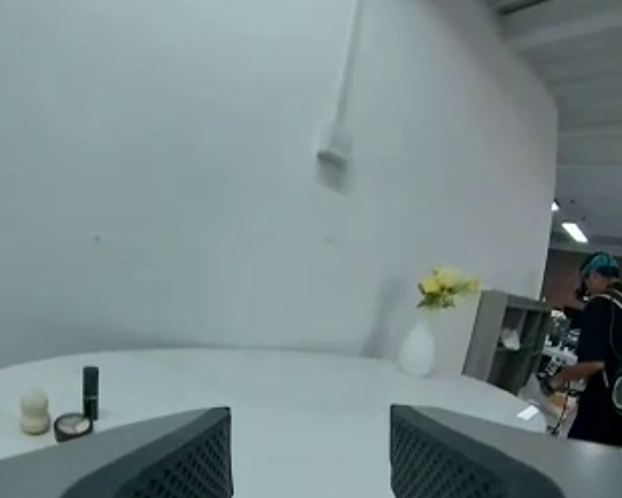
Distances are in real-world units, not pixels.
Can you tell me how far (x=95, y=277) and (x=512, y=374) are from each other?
2.063 meters

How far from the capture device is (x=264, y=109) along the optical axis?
726 millimetres

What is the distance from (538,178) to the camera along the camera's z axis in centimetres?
168.8

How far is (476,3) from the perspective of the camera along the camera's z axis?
1.217m

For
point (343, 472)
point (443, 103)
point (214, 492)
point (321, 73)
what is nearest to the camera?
point (214, 492)

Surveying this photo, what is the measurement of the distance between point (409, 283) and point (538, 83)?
1.846 metres

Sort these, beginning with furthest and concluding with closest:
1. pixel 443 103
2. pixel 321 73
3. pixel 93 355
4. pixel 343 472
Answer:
pixel 443 103
pixel 321 73
pixel 93 355
pixel 343 472

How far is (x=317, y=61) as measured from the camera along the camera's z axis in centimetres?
78.8

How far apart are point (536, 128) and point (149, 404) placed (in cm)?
234.1

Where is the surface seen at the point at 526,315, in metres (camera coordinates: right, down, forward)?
(1.237, 0.370, 1.507)

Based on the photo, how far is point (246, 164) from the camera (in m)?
0.714

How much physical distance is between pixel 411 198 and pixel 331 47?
1.812 feet

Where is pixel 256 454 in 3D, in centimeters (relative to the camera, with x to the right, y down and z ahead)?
(-7.2, 27.1, 35.0)

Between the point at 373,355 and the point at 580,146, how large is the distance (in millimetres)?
2934

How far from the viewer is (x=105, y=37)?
1.684ft

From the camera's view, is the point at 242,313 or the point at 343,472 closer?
the point at 343,472

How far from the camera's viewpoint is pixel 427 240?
1.095 meters

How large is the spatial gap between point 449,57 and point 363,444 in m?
1.397

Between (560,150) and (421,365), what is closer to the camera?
(421,365)

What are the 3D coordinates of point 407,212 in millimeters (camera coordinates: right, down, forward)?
(333, -127, 1021)

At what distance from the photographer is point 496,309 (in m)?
1.263

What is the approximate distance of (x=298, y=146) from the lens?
78.3 centimetres

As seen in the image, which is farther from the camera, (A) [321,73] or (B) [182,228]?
(A) [321,73]
